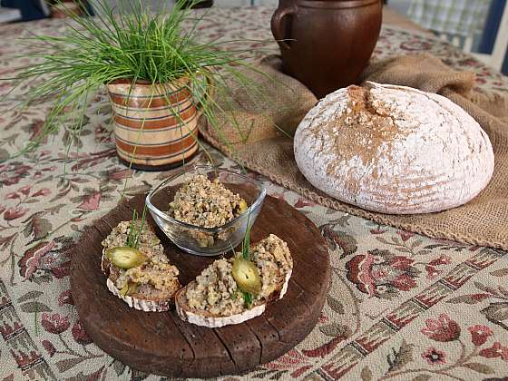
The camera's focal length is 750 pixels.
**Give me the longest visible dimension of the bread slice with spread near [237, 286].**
The span of the bread slice with spread near [237, 286] along its longest direction is 11.2 cm.

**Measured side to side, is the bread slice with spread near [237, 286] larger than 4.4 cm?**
Yes

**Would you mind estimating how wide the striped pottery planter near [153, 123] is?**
From the image, the width of the striped pottery planter near [153, 123] is estimated at 12.3 cm.

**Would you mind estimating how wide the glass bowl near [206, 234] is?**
To grasp the glass bowl near [206, 234], the gripper must open about 10.7 cm.

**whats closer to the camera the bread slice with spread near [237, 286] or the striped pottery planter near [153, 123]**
Between the bread slice with spread near [237, 286] and the striped pottery planter near [153, 123], the one more in the foreground is the bread slice with spread.

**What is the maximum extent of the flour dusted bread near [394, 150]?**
The longest measurement of the flour dusted bread near [394, 150] is around 21.8 cm.

